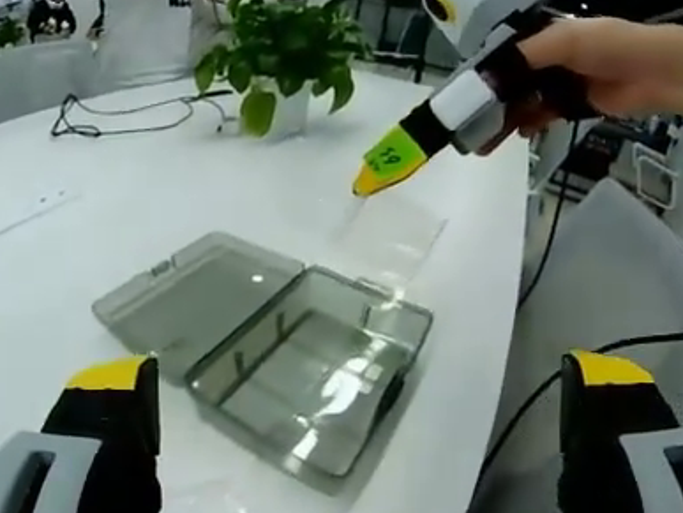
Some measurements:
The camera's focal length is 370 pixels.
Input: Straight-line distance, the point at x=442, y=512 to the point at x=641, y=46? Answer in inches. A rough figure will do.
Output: 12 inches
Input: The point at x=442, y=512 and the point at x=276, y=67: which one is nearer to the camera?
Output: the point at x=442, y=512
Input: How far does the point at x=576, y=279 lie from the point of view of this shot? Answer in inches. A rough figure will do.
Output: 12 inches
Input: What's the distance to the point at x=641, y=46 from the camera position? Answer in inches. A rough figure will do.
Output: 5 inches
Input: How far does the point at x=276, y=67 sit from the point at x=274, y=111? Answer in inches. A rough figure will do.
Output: 3 inches
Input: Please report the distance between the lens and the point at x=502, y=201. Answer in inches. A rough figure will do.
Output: 24 inches
